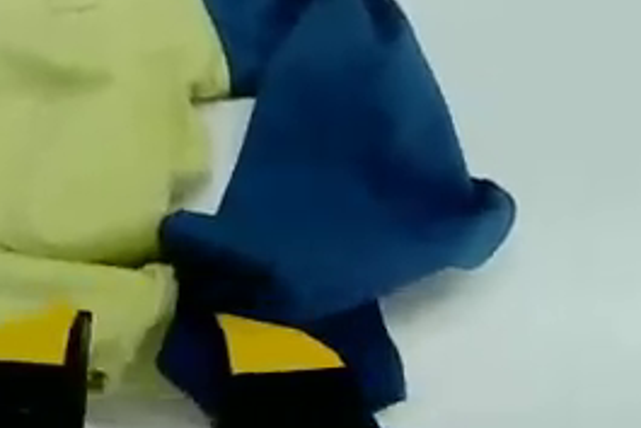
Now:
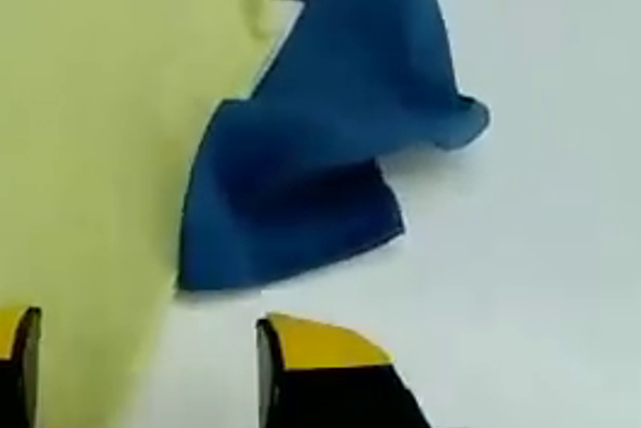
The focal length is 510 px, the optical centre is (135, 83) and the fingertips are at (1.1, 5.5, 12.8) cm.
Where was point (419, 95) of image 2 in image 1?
[421, 198]
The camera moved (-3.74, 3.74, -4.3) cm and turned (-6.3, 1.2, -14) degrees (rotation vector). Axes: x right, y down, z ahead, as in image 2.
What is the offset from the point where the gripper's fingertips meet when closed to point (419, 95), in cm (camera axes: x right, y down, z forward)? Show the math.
Same point in image 1: (421, 198)
Lens distortion: too large to triangulate
Estimated depth ≈ 19.8 cm
Right of the camera ≈ 12.4 cm
Down from the camera ≈ 0.5 cm
Offset = (right, down, depth) - fingertips = (12.4, 0.5, 19.8) - (1.1, 5.5, 12.8) = (11.3, -5.0, 7.0) cm
Between the fingers? no
